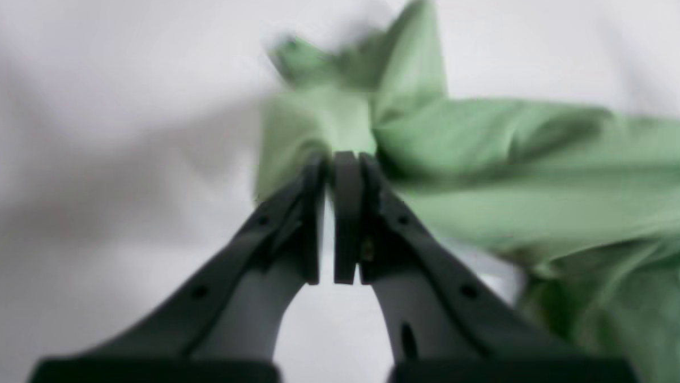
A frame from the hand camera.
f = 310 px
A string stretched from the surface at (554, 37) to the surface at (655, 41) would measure 6.0 inches.
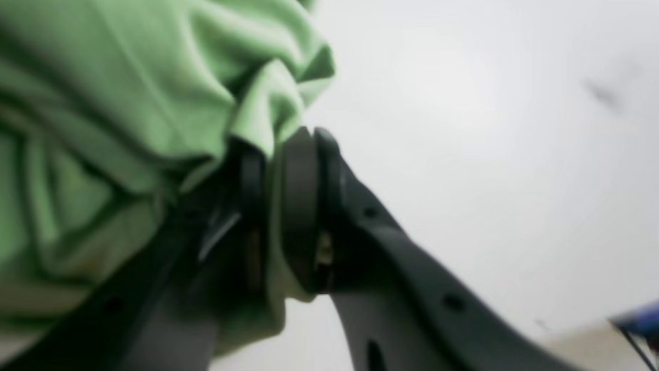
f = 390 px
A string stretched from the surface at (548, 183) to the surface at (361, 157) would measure 2.6 inches.
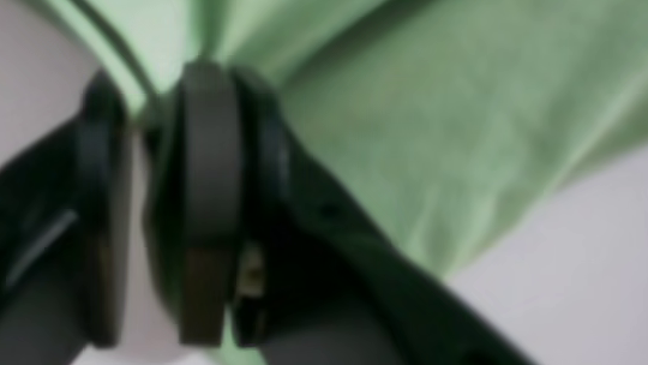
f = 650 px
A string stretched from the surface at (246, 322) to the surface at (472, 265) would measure 2.3 inches.
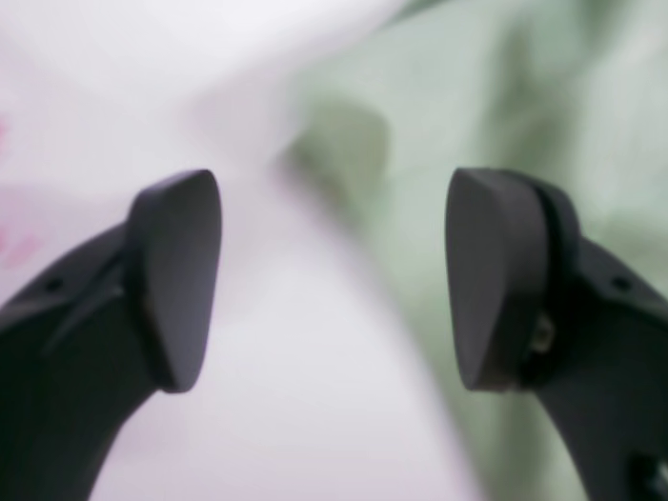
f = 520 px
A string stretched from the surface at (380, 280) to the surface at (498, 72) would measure 3.0 inches.
